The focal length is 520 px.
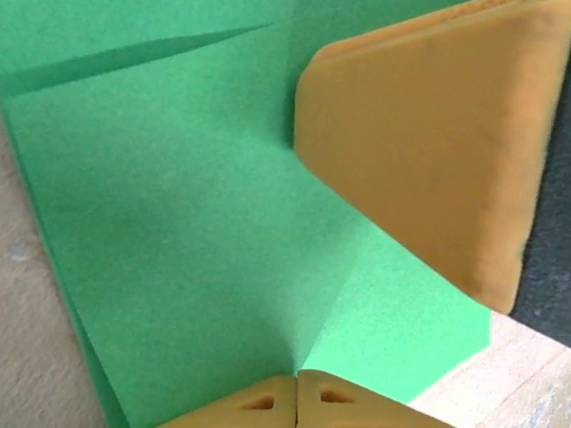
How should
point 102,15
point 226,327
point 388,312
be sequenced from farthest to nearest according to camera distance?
point 388,312 > point 226,327 > point 102,15

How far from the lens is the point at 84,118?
0.206 feet

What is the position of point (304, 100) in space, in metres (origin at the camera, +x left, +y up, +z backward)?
(-0.003, 0.017, -0.078)

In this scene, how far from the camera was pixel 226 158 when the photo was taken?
0.077 m

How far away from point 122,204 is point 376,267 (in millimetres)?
56

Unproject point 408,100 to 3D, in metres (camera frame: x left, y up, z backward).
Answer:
(-0.015, 0.014, -0.062)

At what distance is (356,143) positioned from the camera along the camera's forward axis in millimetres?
71

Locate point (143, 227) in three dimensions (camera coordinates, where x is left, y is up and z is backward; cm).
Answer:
(2.0, -0.2, -7.2)

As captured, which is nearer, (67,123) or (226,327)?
(67,123)

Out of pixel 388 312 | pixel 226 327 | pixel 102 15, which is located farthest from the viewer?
pixel 388 312

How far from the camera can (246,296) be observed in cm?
8.6

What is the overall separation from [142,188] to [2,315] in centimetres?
2.3

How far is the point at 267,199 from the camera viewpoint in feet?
0.275

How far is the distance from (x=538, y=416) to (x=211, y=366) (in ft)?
0.555

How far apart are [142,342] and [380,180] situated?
1.64 inches

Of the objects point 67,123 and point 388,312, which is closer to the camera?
point 67,123

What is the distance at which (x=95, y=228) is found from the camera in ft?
0.223

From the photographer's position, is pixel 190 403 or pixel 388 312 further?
pixel 388 312

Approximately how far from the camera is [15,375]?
6.8 centimetres

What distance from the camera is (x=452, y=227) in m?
0.061

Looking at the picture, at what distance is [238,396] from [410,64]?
0.182 ft

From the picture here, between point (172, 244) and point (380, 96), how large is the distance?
1.40 inches

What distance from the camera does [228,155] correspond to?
0.077 meters
